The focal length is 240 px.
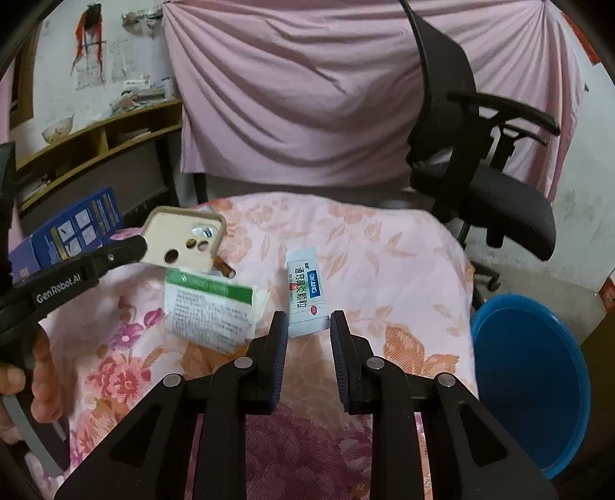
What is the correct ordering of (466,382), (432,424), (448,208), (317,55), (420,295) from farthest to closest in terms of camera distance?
(317,55) > (448,208) > (420,295) > (466,382) > (432,424)

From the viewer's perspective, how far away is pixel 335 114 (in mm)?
798

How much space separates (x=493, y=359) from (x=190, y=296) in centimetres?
43.7

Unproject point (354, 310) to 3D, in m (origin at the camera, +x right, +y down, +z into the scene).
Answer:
(0.037, 0.040, 0.171)

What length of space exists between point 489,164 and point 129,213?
1.809 meters

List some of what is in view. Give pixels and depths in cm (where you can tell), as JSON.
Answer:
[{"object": "black office chair", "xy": [492, 154]}, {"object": "white medicine sachet", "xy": [305, 294], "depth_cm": 14.2}, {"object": "wooden shelf", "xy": [96, 142]}, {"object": "blue bin", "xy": [534, 381]}, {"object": "pink sheet", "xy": [308, 95], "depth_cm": 77.5}, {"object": "cloth-covered table", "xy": [384, 269], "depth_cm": 19.7}]

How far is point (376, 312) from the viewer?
0.165 m

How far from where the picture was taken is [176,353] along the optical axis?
0.137 metres

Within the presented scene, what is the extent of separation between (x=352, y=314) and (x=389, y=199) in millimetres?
929

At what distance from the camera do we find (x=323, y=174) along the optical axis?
3.161 feet

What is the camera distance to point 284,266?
0.219 meters

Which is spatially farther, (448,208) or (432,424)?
(448,208)

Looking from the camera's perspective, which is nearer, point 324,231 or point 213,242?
point 213,242

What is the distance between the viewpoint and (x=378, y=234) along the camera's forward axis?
0.749 feet

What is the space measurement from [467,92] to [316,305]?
44.9cm

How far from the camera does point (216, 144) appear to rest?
96.7cm

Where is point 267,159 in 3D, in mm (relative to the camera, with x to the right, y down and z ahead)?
(-166, -430, 979)

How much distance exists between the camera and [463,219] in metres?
0.426
